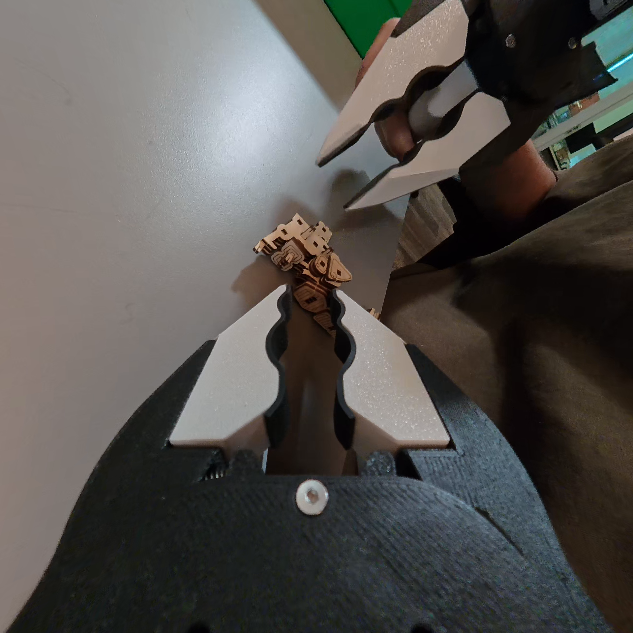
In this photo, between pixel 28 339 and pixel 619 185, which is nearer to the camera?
pixel 28 339

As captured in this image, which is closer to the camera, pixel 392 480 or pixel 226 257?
pixel 392 480

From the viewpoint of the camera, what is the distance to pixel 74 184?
10.6 centimetres

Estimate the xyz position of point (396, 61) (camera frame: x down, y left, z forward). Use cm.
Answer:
(-12.3, -3.8, 12.8)

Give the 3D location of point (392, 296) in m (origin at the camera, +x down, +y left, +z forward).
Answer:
(-0.019, -0.073, 0.254)

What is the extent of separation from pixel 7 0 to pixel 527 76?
23.8 centimetres

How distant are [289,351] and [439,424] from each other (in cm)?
9.6

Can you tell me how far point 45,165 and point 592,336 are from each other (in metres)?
0.289

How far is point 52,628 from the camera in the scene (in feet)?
0.121

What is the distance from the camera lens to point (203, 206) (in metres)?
0.139

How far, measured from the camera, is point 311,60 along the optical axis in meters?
0.245

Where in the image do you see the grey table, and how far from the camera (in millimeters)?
(120, 205), 114 millimeters

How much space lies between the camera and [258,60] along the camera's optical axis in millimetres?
197

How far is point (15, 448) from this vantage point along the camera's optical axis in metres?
0.080

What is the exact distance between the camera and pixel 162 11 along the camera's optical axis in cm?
15.3

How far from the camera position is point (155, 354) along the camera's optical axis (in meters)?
0.109

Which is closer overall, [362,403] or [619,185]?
[362,403]

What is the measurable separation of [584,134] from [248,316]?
4.901 meters

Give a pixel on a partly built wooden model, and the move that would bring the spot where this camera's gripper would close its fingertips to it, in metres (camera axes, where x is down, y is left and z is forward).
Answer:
(308, 260), offset (-0.018, 0.005, 0.003)
